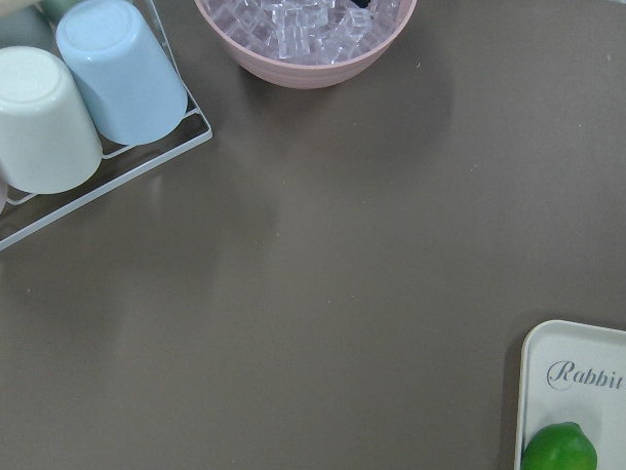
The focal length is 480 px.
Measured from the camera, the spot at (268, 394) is 398 mm away.
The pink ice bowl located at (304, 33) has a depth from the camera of 408 mm.
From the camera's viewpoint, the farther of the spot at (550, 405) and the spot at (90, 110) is the spot at (550, 405).
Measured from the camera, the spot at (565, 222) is 453 mm away.
